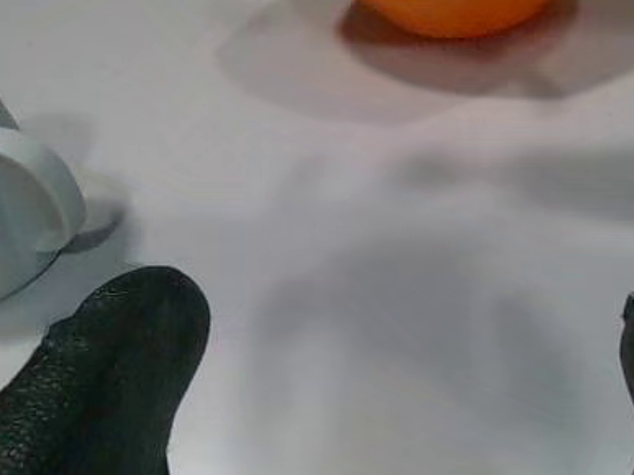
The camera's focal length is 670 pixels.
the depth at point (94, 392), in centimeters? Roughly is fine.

~7 centimeters

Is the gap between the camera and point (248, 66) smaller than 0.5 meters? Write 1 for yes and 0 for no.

1

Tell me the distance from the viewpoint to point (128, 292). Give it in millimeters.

~85 millimeters

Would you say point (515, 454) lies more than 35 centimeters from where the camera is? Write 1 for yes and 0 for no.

0

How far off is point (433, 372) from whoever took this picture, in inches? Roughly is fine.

~8 inches

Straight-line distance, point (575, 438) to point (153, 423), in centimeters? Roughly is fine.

~15 centimeters

